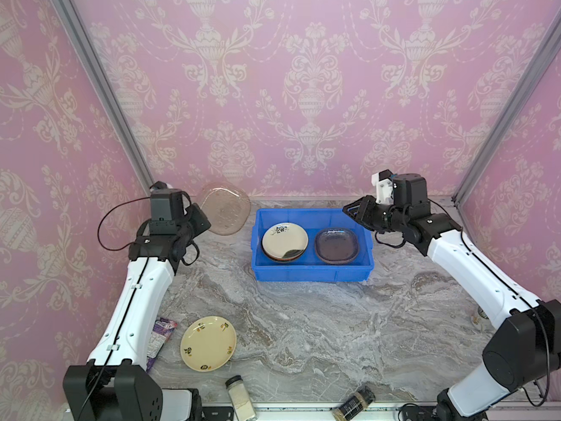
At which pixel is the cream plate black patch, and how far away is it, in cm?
(284, 241), 106.4 cm
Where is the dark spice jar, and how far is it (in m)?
(364, 396), 0.764 m
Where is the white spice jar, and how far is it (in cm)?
(244, 408), 74.8 cm
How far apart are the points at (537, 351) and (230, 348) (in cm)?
67.8
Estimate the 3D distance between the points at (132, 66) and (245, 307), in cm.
76.1
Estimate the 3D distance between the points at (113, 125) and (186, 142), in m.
0.218
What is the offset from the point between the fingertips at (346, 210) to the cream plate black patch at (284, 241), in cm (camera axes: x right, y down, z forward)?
-16.7, 9.0, 23.1
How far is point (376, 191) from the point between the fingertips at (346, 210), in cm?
10.5
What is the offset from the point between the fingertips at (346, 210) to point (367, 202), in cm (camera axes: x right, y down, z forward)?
3.1, -1.2, -10.7
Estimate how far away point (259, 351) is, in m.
0.868
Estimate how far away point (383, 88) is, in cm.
92.7
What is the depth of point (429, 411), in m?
0.763
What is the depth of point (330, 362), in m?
0.853
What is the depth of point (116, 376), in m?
0.396
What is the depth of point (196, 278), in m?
1.017
